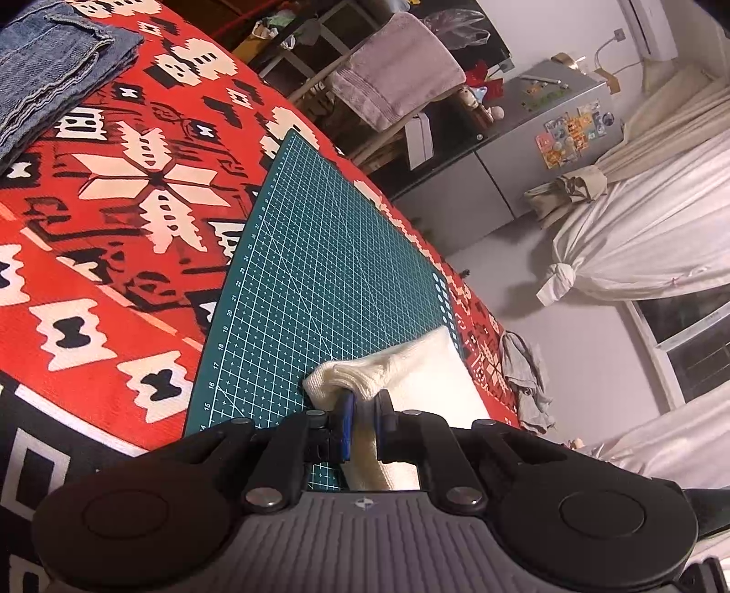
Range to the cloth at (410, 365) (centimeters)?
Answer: Around 19.1 centimeters
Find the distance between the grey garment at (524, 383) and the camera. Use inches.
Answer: Around 21.1 inches
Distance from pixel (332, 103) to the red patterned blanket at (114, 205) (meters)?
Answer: Around 1.529 meters
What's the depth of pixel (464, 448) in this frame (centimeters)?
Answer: Around 9.1 centimeters
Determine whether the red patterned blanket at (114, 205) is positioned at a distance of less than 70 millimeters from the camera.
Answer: No
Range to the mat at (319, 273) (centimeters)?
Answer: Around 24.2 centimeters
